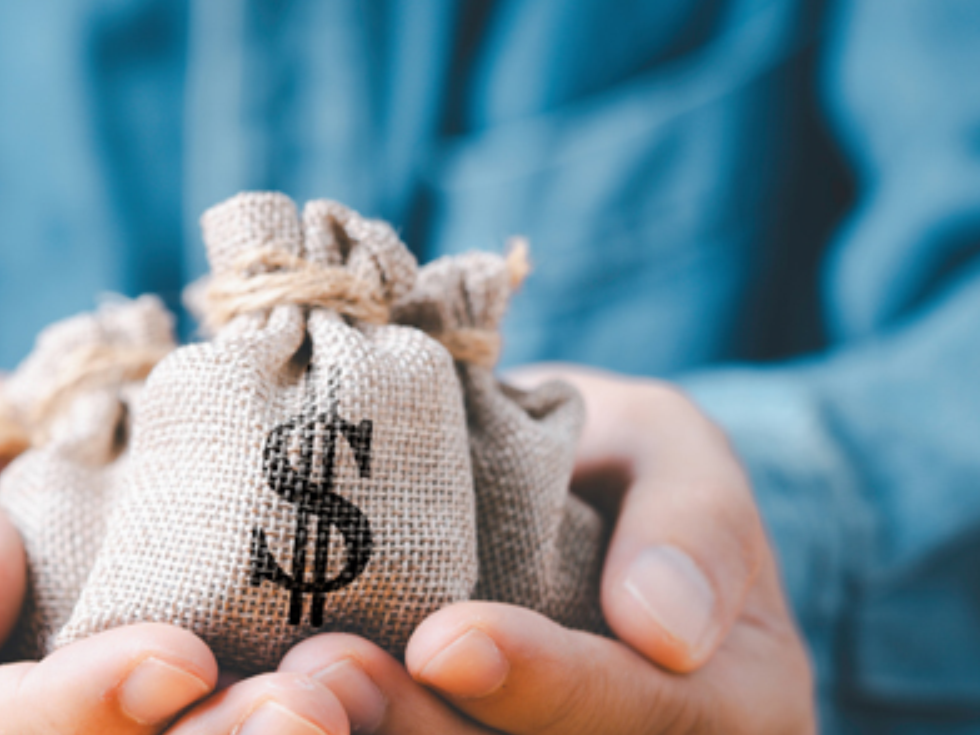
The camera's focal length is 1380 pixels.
Prompt: I'm about to grab the burlap money bag at (x=293, y=451). How wide is it?
Response: My estimate is 0.078 m.

Prompt: Give the depth of the burlap money bag at (x=293, y=451) relative to the camera.
Response: Around 0.226 m.

